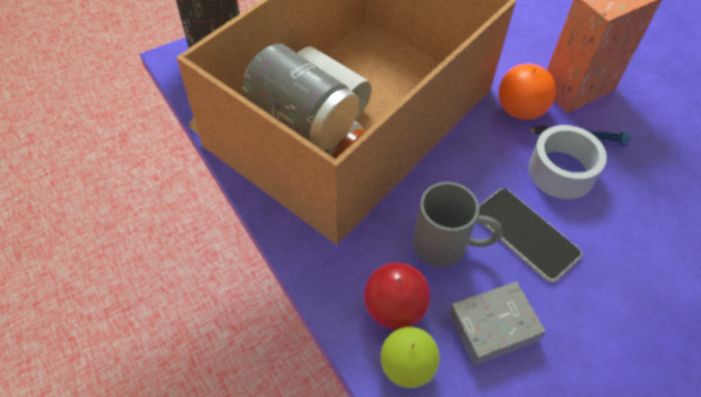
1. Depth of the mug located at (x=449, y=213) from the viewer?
It's 79.0 cm away.
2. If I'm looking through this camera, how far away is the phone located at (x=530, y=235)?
Its depth is about 79.6 cm.
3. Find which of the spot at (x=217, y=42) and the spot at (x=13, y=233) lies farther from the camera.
It's the spot at (x=13, y=233).
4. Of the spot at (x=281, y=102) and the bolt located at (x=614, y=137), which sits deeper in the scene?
Probably the bolt located at (x=614, y=137).
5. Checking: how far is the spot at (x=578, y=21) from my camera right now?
83.4 cm.
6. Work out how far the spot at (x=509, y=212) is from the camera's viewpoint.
The camera is 81.7 cm from the spot at (x=509, y=212).
